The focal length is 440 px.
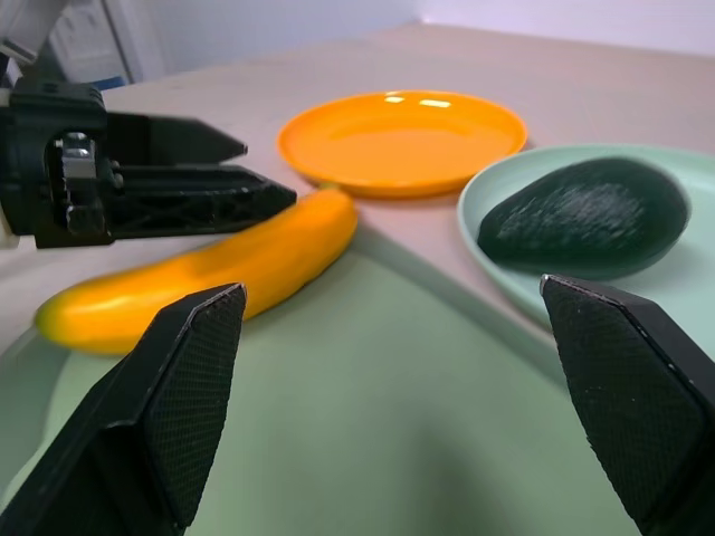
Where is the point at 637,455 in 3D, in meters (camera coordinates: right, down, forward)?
(0.045, 0.030, 0.069)

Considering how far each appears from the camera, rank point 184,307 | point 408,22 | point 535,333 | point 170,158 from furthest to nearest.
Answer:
point 408,22 > point 170,158 > point 535,333 > point 184,307

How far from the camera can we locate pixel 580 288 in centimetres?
8.6

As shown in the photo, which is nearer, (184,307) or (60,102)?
(184,307)

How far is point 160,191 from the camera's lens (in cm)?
17.3

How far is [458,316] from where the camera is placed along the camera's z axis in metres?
0.201

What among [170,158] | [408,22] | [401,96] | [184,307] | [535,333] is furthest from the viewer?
[408,22]

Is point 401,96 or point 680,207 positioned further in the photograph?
point 401,96

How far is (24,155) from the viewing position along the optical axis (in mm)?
146

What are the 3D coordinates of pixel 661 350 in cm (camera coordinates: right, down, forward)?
(4.6, 1.2, 6.5)

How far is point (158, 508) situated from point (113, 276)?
158 mm

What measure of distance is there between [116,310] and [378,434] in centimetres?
12.0

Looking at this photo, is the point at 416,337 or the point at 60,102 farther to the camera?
the point at 416,337

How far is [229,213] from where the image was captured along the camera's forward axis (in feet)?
0.649

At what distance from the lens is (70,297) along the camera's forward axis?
191mm

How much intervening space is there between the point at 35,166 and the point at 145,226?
1.71 inches

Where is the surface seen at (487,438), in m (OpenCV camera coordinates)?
(0.047, 0.060, 0.154)

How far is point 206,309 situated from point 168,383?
0.060 ft

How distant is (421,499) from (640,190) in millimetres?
157

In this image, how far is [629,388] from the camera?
0.234 feet

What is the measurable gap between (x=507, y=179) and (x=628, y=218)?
9.9cm

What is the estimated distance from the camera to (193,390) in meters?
0.072

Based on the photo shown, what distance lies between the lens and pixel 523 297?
0.186 metres
